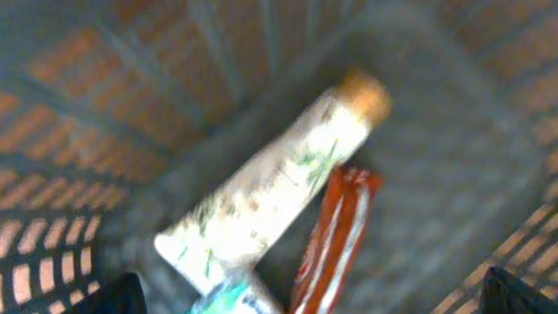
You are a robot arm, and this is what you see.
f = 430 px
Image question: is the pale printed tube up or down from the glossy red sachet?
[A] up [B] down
A
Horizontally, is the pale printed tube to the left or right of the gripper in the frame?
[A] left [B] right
A
